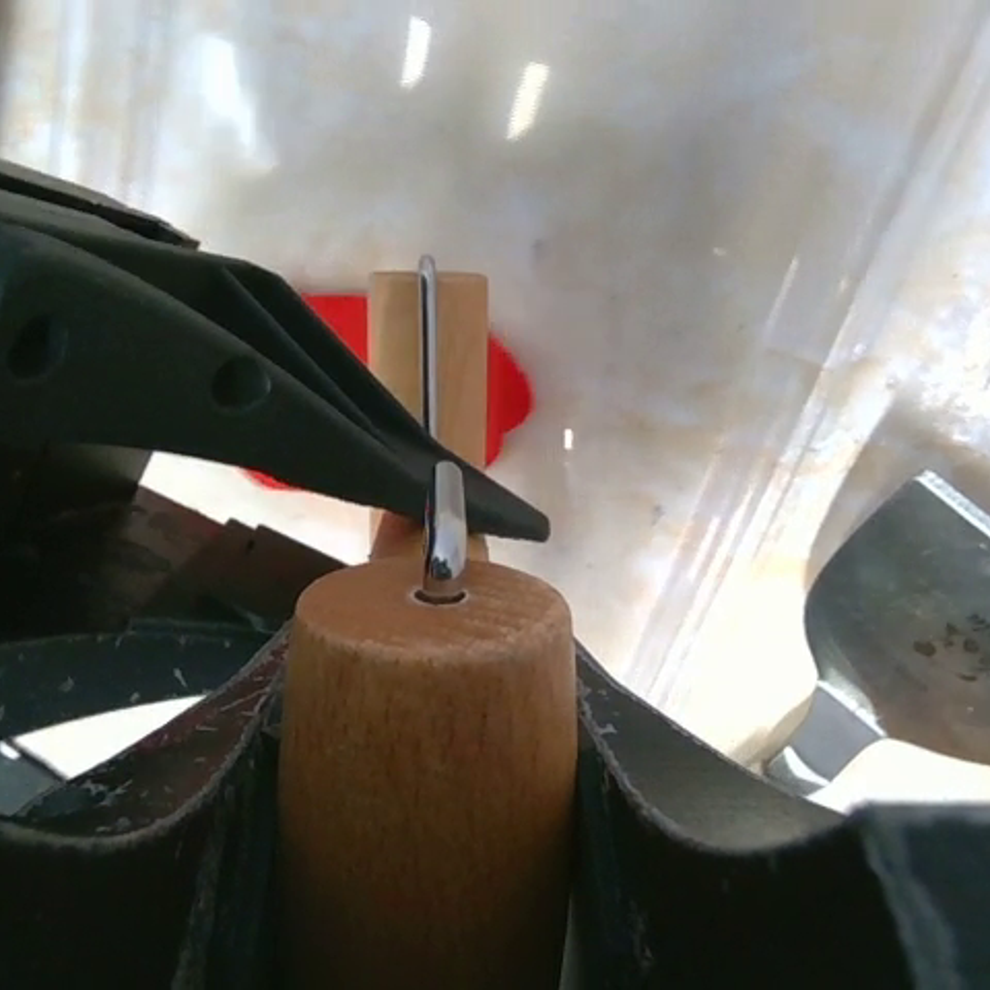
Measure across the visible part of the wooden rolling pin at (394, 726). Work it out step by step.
Actual size ≈ 2.8 cm
Edges: (283, 726), (574, 726)
Size in the image = 574 − 283 = 291 px
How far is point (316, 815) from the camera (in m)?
0.080
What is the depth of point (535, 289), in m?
0.258
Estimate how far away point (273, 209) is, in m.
0.281
